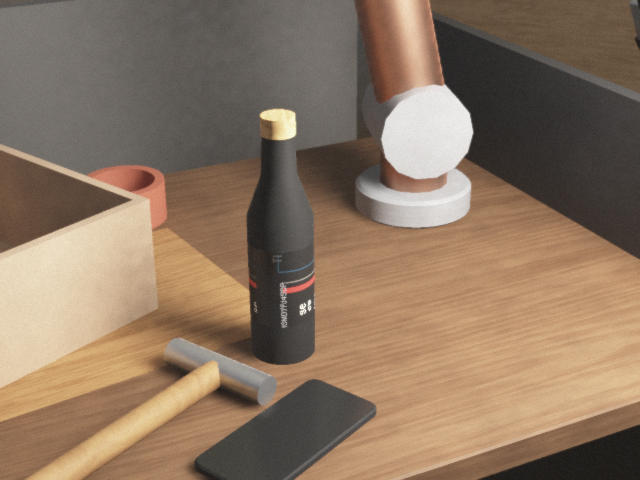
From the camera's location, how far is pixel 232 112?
166.1cm

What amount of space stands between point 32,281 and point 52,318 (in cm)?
4.7

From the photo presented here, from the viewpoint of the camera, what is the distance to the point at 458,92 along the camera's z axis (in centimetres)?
143.5

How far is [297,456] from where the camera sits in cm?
84.5

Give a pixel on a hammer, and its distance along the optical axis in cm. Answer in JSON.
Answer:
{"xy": [162, 408], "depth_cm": 88.2}

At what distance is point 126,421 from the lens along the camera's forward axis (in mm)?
859

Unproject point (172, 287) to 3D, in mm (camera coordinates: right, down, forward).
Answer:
(-155, 50, 1120)

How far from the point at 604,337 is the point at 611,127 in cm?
26.6

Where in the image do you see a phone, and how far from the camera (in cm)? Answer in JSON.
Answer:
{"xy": [287, 435], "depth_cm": 87.0}

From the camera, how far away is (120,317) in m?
1.042

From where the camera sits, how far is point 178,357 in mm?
958

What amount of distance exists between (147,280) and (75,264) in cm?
9.6

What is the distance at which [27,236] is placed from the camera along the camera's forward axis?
3.859ft

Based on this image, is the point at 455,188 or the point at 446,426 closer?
the point at 446,426

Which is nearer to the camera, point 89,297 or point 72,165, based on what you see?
point 89,297

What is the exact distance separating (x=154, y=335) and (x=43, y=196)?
214 mm

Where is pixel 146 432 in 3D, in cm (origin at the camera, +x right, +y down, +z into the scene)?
(-14.1, 15.7, 86.9)

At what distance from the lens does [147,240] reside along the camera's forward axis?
1.041 metres
